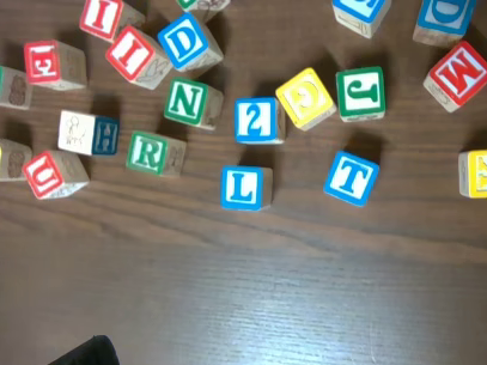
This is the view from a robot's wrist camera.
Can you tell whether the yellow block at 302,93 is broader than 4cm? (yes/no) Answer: no
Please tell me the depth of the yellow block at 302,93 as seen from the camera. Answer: It's about 26.4cm away.
